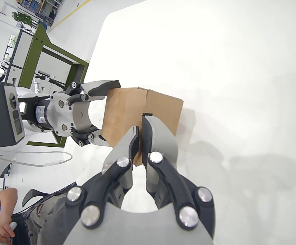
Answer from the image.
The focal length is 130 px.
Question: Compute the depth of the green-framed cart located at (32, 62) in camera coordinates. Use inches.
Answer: 27.3

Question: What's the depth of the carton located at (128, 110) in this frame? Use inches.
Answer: 5.7

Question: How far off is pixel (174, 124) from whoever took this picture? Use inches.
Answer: 6.8

